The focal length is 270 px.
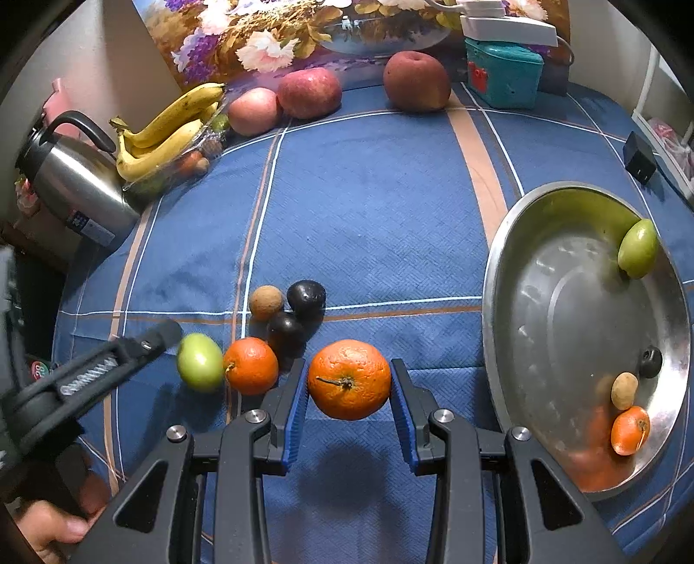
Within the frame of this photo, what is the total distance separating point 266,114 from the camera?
26.2 cm

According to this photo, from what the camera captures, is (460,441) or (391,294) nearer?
(460,441)

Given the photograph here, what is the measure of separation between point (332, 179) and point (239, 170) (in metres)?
0.128

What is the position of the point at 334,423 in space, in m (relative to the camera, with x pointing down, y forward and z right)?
(0.081, 0.160, -0.007)

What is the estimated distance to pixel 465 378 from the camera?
0.492 ft

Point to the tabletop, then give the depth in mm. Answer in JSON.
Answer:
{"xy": [373, 208], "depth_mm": 205}

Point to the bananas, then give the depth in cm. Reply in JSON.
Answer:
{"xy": [169, 130], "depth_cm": 25.4}

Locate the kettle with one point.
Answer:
(74, 182)

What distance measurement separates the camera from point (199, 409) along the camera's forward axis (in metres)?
0.186

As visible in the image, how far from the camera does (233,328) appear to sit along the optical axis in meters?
0.202

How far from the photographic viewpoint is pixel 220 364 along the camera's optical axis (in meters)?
0.162

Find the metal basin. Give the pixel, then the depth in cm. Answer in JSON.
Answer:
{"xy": [512, 278], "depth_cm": 15.4}

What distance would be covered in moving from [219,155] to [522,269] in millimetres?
367

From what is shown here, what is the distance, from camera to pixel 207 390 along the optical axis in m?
0.157

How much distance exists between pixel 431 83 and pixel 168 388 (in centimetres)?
39.6

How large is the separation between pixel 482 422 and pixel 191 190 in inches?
15.49

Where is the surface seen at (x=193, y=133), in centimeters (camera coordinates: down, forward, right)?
(-20.7, 24.6, -19.2)

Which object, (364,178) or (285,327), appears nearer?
(285,327)

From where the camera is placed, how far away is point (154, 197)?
1.025 feet

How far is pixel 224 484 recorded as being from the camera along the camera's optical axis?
4.8 centimetres

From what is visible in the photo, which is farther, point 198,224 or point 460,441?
point 198,224
